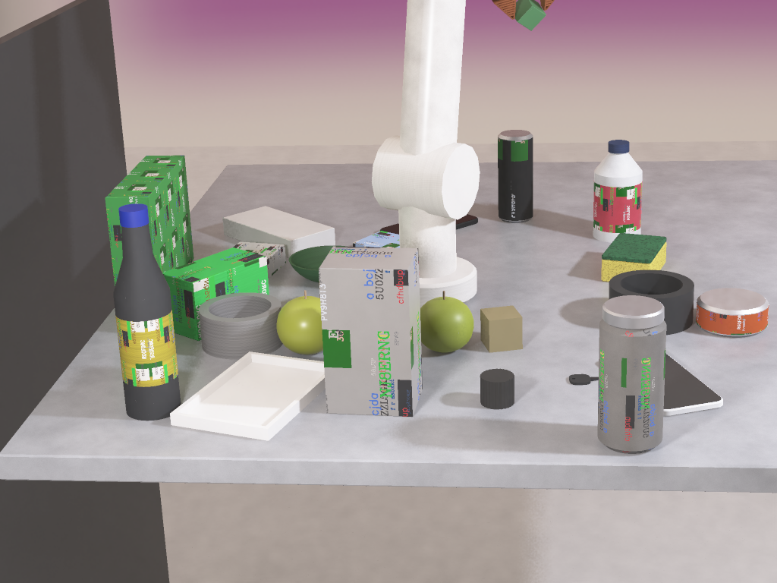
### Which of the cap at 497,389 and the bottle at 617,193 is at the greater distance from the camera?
the bottle

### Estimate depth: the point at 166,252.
~1.9 metres

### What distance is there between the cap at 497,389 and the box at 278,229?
~0.6 metres

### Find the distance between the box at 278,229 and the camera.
~2.0 metres

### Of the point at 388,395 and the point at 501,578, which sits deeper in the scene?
the point at 501,578

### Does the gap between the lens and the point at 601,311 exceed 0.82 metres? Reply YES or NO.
YES

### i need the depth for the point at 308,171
~2.4 metres

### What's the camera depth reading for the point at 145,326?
~1.5 metres

